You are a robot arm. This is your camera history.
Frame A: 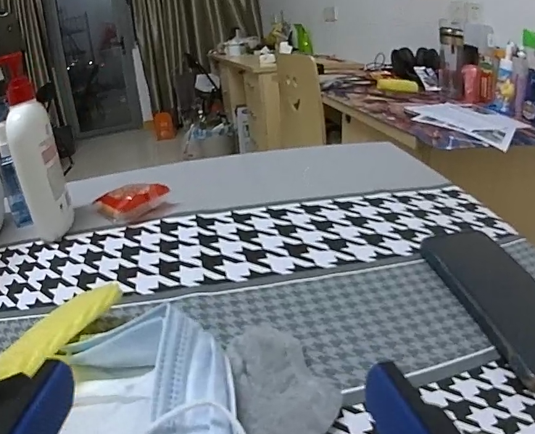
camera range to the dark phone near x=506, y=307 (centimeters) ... 22
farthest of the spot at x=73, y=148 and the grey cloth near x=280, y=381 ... spot at x=73, y=148
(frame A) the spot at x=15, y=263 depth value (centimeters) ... 31
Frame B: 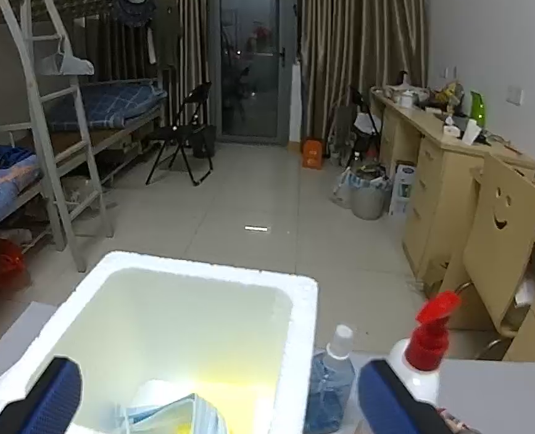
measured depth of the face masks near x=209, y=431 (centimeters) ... 25
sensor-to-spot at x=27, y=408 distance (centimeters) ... 7
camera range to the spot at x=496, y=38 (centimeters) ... 185
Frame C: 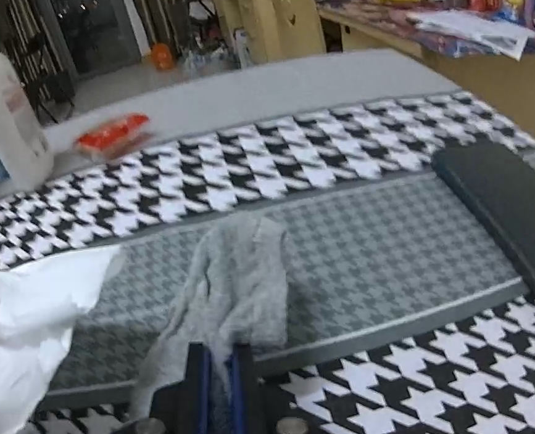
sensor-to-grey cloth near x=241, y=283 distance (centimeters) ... 14
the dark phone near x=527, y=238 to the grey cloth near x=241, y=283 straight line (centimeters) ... 17
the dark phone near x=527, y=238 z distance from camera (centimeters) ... 18
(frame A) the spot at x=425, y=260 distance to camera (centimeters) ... 30
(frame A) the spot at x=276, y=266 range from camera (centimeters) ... 30
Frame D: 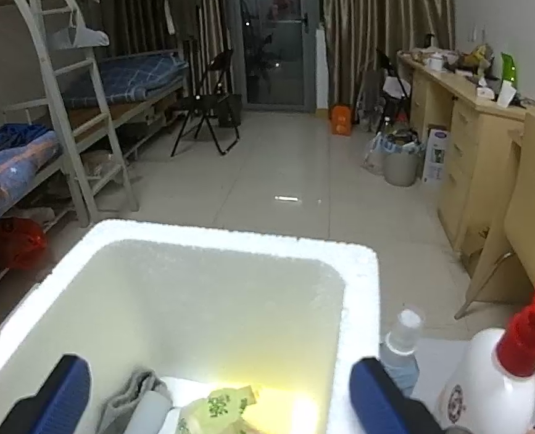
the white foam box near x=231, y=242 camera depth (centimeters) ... 21
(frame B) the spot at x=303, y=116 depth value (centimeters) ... 358
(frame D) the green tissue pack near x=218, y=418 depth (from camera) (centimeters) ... 17
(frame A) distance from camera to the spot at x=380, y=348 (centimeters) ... 22
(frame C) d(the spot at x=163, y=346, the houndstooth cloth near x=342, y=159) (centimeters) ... 20
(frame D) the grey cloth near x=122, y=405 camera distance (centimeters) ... 21
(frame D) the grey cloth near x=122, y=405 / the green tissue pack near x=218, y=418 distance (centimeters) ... 9
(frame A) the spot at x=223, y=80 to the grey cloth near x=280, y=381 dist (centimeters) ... 285
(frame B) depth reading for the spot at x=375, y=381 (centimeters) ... 10
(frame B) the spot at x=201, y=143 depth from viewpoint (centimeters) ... 325
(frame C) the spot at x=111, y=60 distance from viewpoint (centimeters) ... 345
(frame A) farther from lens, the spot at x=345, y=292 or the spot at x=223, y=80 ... spot at x=223, y=80
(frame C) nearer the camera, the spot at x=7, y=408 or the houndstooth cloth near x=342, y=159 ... spot at x=7, y=408
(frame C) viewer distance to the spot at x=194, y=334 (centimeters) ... 13
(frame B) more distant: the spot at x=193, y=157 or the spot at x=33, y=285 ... spot at x=193, y=157
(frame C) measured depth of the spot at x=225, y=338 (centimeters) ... 12
